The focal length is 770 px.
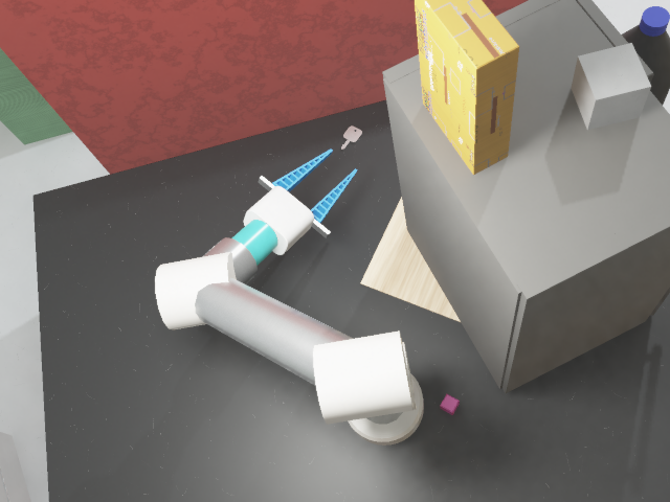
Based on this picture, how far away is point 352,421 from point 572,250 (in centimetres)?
43.8

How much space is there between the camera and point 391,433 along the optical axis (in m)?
1.008

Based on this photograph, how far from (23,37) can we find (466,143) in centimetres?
93.9

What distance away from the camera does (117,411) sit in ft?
3.655

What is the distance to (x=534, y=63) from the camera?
0.787 m

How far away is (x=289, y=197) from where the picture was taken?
3.381 feet

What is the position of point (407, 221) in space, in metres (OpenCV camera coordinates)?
(0.105, -0.043, 1.108)

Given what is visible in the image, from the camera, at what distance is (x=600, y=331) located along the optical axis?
3.159 feet

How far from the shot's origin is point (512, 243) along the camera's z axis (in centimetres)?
71.4

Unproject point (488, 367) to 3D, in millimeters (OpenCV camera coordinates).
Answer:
(209, 159, 1047)

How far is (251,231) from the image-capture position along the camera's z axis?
98.5 cm

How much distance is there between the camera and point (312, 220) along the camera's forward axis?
40.69 inches

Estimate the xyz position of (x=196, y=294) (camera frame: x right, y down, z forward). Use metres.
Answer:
(-0.163, 0.051, 0.905)

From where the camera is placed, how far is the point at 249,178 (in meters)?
1.236

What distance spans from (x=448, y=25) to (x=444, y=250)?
37.9 centimetres

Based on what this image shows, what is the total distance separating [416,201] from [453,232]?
5.44 inches

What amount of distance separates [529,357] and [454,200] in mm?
254

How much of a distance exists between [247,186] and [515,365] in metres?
0.533
